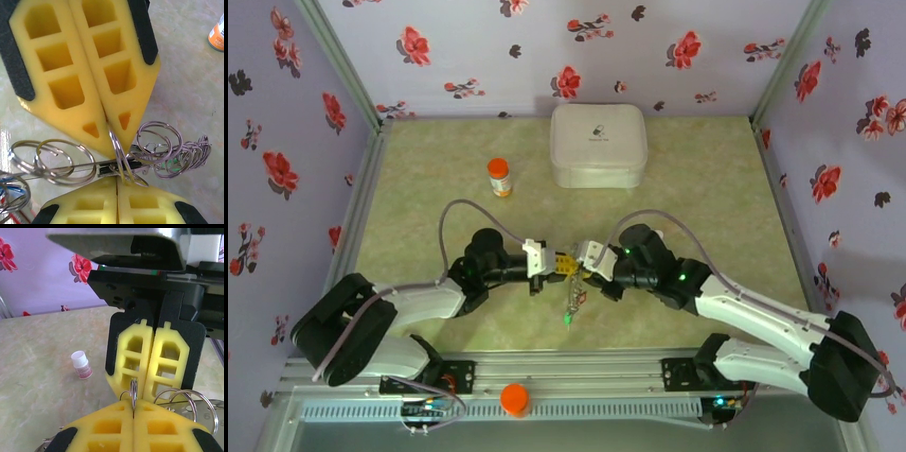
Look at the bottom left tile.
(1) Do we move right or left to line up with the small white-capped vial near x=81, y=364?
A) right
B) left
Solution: B
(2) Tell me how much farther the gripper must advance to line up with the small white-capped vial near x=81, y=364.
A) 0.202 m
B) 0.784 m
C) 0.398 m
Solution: A
